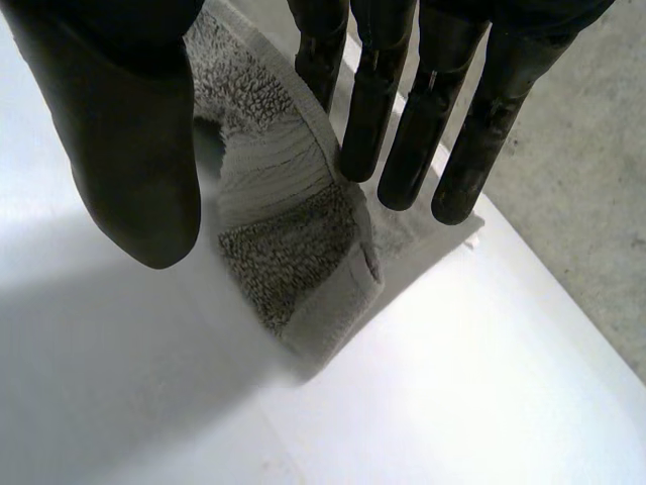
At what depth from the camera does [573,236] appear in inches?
18.64
